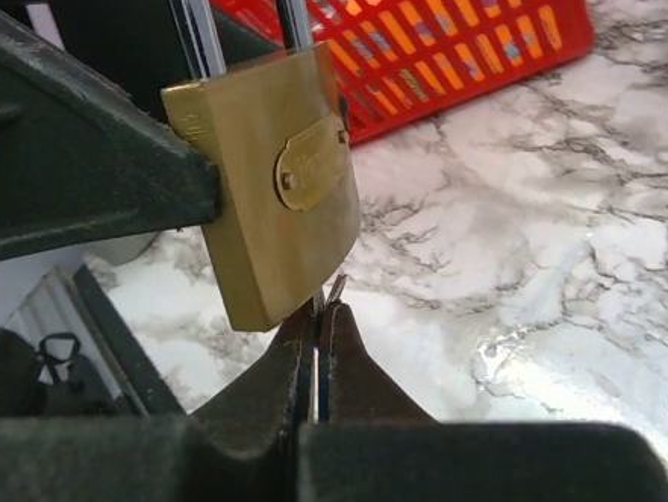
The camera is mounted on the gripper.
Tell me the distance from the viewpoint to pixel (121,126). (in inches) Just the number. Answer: 3.7
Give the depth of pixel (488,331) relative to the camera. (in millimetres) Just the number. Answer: 344
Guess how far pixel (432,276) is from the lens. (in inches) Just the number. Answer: 15.3
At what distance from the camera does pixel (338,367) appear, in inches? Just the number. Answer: 4.0
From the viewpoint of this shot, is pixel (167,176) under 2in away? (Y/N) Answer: N
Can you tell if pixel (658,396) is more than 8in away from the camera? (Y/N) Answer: Y
